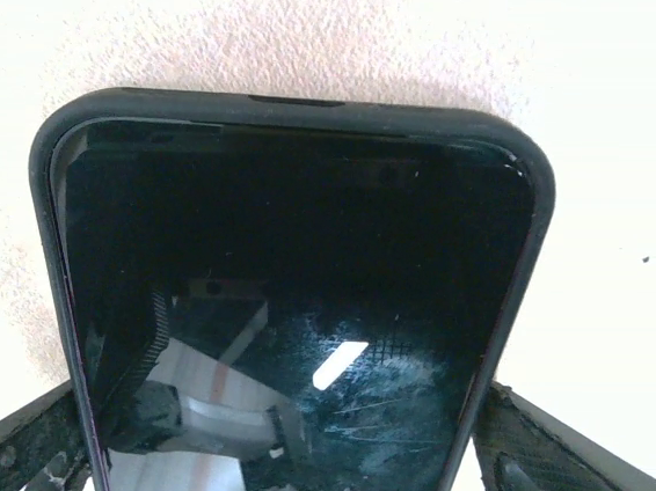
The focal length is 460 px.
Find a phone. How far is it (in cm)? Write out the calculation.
Position in the image: (289, 278)
Edges: (57, 309), (516, 309)
Apparent size = 516 − 57 = 459 px
Actual size ≈ 7.4 cm
Depth = focal length × actual size ÷ apparent size = 460 × 7.4 ÷ 459 = 7.4 cm
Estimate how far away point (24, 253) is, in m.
0.079
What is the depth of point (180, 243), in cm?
6.8
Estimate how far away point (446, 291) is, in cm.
7.0
